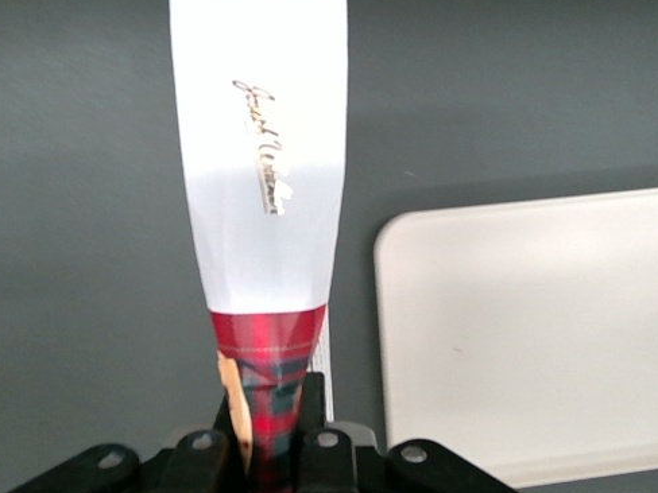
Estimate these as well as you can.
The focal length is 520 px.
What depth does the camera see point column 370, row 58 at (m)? 0.401 metres
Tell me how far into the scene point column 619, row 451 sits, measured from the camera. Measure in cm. 49.5 centimetres
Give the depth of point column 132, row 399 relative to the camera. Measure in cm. 43.1 centimetres
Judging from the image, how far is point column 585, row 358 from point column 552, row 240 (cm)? 11.7 centimetres
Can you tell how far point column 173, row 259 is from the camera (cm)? 41.2 centimetres
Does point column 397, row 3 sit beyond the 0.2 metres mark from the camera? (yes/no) Yes
